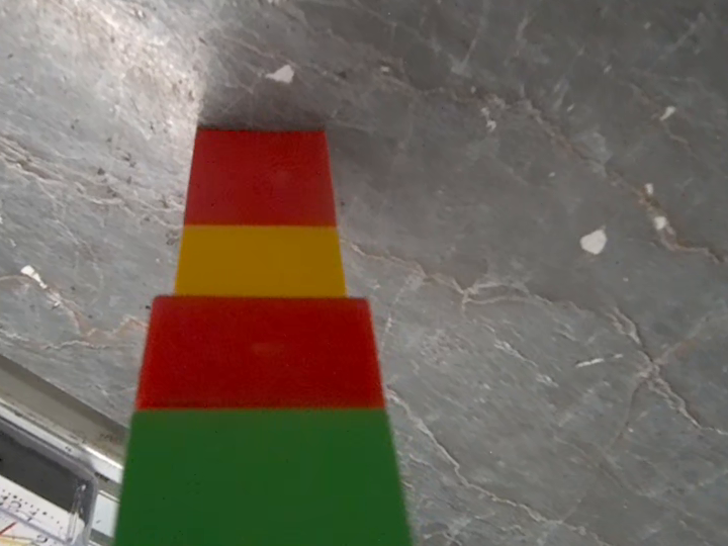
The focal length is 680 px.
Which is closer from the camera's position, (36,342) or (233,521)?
(233,521)

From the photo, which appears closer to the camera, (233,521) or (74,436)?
(233,521)

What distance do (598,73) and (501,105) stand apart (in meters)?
0.022

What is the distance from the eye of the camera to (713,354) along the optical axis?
23.1cm

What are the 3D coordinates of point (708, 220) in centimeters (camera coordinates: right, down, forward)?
(9.0, -1.3, 19.9)

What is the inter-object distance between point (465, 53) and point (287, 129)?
44 millimetres

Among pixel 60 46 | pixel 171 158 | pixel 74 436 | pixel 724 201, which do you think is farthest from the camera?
pixel 74 436

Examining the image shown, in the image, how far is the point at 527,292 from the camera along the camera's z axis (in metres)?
0.207

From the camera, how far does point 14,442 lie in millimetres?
220

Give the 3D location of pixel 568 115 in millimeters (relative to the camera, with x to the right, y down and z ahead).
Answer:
(48, -36, 174)

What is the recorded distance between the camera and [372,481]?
79 millimetres

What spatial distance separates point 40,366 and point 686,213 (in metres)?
0.191

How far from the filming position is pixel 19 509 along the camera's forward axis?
0.215 metres

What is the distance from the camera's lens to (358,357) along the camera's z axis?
93mm

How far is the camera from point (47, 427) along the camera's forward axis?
0.727 feet

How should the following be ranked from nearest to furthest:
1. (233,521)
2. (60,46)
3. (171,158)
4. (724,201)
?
(233,521), (60,46), (171,158), (724,201)

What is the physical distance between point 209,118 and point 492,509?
0.604 feet

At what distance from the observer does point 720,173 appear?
0.189 metres

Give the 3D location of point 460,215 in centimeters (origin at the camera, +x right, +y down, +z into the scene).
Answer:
(2.4, -1.4, 18.8)

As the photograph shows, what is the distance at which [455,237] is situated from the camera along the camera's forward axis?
0.192m

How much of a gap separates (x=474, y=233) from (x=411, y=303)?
0.028 meters

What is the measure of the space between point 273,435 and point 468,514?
0.687 feet

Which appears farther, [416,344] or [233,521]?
[416,344]
